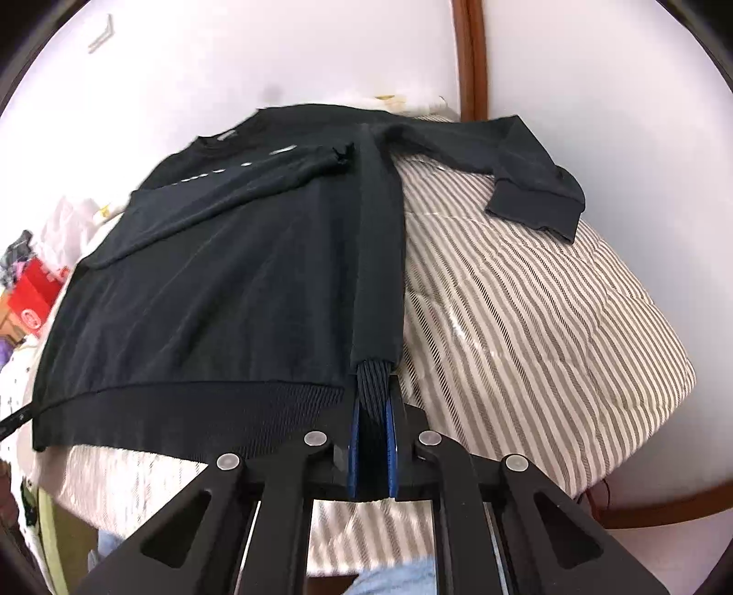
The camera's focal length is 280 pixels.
Looking through the camera, the sweatshirt at [206, 283] is about 19 cm away.
The distance between the camera and the chest at [248, 242] comes out to 22 cm.
Pixel [595, 316] lies at roughly 18 cm from the camera.
Subtracting the depth of pixel [440, 448] from that of pixel [423, 223] gives 19 cm.
The front-to-back separation from pixel [597, 343] back to pixel [208, 129] is 30 cm.
Between the sweatshirt at [206, 283] and pixel [423, 223], the distance is 20 cm.
